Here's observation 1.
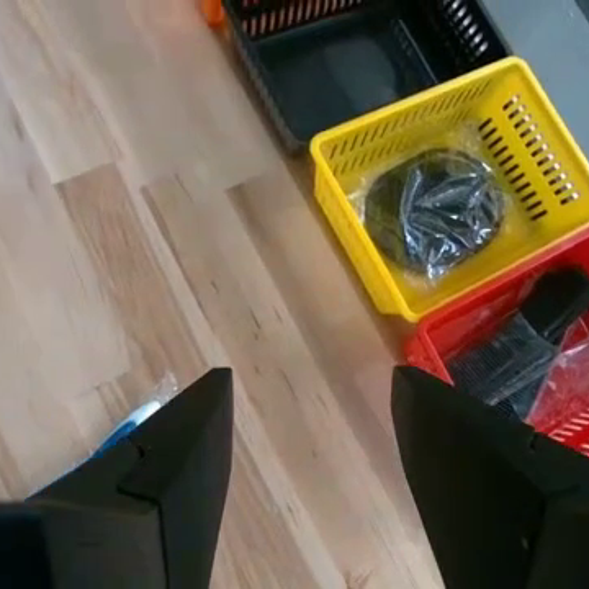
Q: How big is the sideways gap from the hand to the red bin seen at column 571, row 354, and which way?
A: right: 17.0 cm
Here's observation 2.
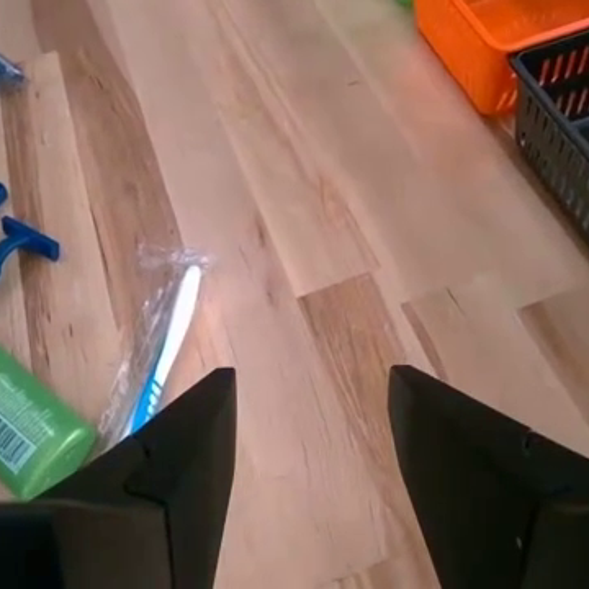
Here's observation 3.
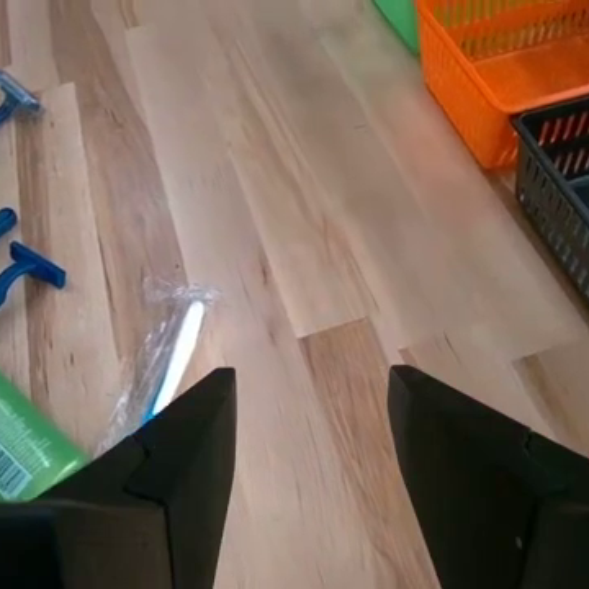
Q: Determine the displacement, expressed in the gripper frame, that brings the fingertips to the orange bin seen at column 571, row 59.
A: right: 18.7 cm, then up: 7.9 cm, then forward: 28.1 cm
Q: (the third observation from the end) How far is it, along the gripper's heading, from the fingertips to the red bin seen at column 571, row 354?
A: approx. 18.8 cm
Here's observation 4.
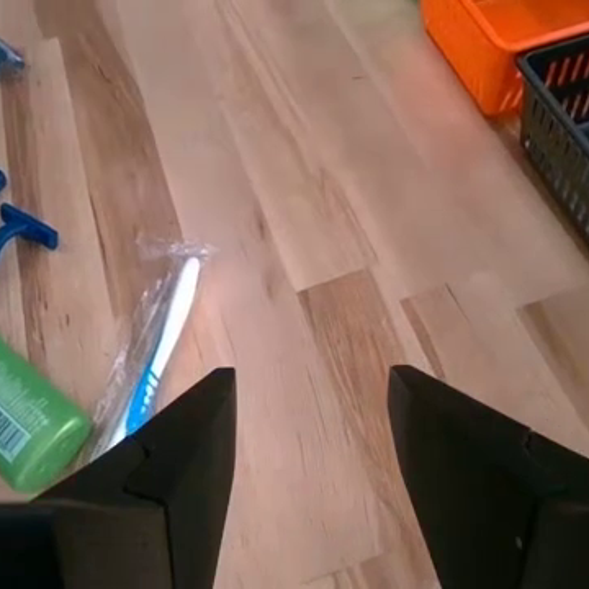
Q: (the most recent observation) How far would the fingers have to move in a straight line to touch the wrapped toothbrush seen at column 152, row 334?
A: approx. 15.5 cm
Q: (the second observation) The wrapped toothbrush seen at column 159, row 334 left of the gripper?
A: yes
